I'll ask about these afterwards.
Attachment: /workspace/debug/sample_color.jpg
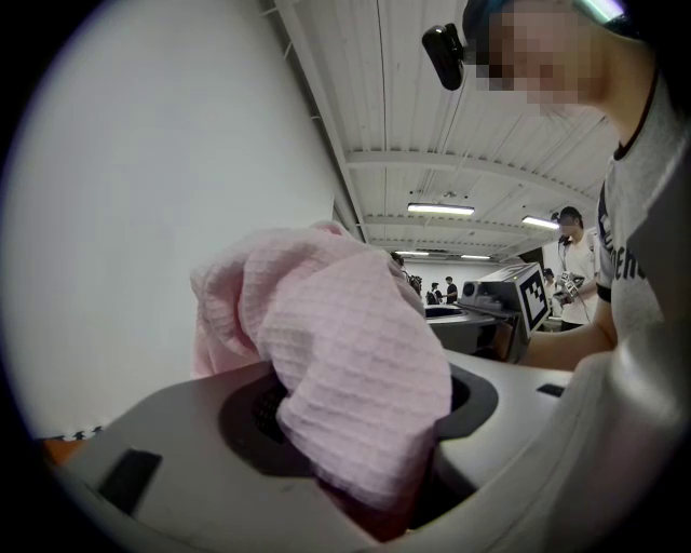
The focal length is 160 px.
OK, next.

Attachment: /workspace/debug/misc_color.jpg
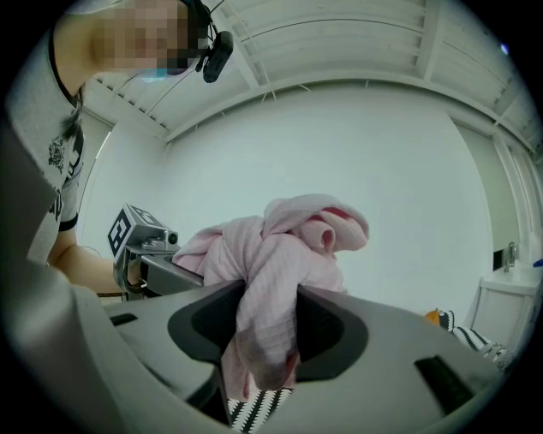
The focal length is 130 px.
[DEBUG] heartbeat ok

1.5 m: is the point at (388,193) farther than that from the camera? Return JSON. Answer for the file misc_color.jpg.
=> {"result": false}
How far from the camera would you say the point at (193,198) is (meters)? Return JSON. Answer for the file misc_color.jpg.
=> {"result_m": 1.23}
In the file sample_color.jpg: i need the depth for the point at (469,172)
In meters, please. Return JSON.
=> {"result_m": 1.62}
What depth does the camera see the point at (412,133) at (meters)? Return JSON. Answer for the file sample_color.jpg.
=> {"result_m": 1.43}
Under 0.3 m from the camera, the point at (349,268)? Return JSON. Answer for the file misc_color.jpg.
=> {"result": false}
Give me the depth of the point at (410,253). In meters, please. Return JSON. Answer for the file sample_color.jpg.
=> {"result_m": 3.25}
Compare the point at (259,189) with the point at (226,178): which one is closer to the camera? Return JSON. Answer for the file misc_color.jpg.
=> {"result": "point at (259,189)"}
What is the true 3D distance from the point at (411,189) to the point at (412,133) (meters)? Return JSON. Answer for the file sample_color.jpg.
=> {"result_m": 1.06}
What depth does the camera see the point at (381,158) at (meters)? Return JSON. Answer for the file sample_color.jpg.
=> {"result_m": 1.72}
